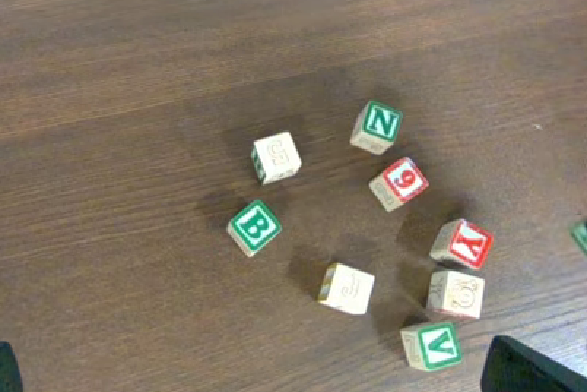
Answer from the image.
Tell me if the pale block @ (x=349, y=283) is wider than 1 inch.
yes

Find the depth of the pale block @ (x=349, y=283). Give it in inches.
14.1 inches

